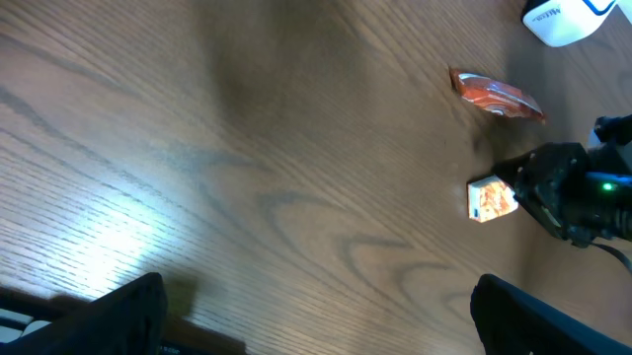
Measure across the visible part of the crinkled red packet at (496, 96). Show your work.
True size ≈ 3.9 cm
Endpoints: (491, 111), (501, 83)
Apparent size = √((501 - 491)² + (111 - 83)²) = 30 px
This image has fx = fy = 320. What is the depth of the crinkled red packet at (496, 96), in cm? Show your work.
Distance from the camera = focal length × true size / apparent size = 320 × 3.9 / 30 = 41.6 cm
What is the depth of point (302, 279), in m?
0.380
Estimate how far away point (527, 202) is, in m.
0.337
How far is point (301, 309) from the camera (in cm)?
38.4
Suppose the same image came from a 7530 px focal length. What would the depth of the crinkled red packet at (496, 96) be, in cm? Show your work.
Distance from the camera = focal length × true size / apparent size = 7530 × 3.9 / 30 = 978.9 cm
